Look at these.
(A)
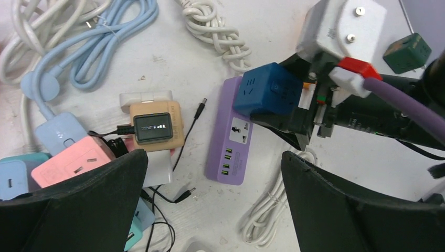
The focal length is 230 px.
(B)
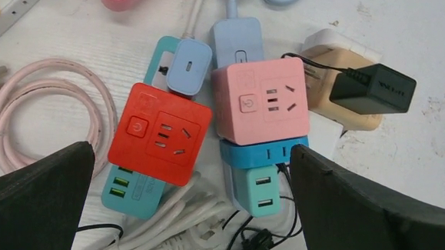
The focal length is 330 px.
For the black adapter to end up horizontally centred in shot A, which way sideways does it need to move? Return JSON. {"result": "right"}
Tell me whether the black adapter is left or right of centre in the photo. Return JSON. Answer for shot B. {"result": "right"}
